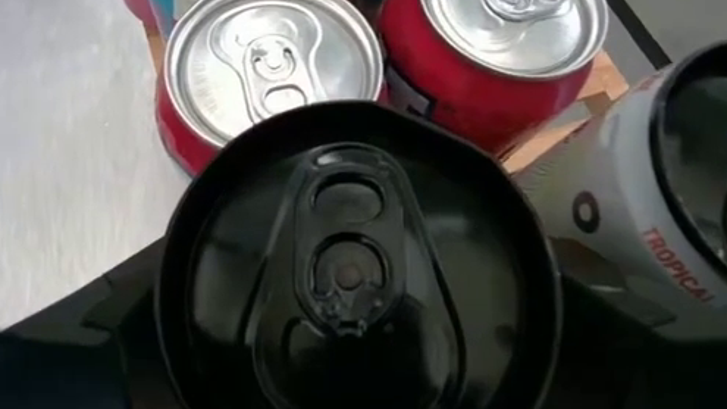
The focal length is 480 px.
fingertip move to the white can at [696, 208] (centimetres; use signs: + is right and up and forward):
+5.7, +2.1, -2.4
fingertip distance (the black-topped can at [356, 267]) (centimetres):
3.7
